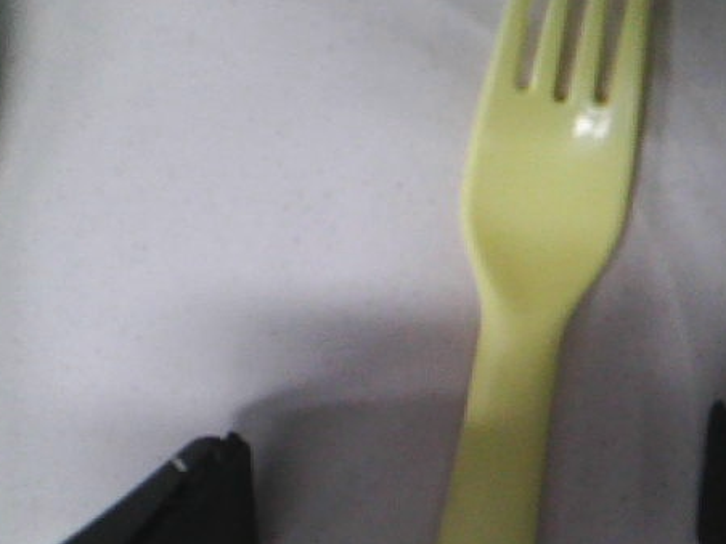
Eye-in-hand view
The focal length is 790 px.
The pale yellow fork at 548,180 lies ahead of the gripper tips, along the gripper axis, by 1.8 centimetres.
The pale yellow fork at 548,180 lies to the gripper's right.
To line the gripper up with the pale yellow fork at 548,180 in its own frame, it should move 1.0 centimetres right and 4.2 centimetres up.
